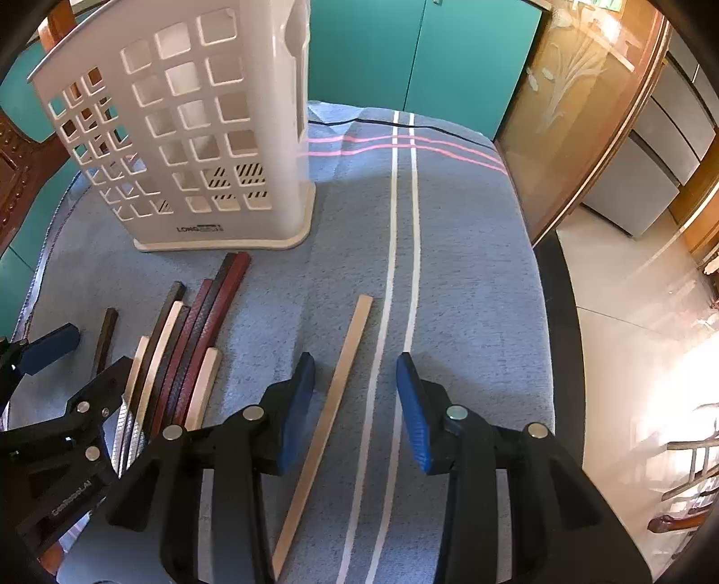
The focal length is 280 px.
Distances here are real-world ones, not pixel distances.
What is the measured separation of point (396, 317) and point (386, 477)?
0.078 metres

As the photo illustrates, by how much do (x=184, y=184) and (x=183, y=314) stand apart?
6.9cm

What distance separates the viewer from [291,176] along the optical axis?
124 millimetres

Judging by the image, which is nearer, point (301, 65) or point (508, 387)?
point (301, 65)

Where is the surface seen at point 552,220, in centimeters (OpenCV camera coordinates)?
(54.1, -19.8, 60.5)

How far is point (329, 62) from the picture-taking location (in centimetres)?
82.5

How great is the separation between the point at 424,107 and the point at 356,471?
124.8 cm

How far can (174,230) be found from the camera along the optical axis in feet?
0.468

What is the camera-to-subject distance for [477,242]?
15.6 cm

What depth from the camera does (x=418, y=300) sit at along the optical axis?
0.465 feet

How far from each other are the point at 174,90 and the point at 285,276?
0.111 meters

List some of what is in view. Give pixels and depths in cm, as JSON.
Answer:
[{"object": "single pale wooden stick", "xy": [333, 404], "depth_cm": 11.7}]

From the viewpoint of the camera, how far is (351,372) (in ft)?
0.414

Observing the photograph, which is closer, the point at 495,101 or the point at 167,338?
the point at 167,338

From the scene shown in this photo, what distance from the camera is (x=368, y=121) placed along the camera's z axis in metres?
0.202

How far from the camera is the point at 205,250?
0.156 metres

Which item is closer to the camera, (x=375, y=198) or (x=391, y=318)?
(x=391, y=318)

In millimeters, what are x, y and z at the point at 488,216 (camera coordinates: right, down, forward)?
(89, -51, 166)
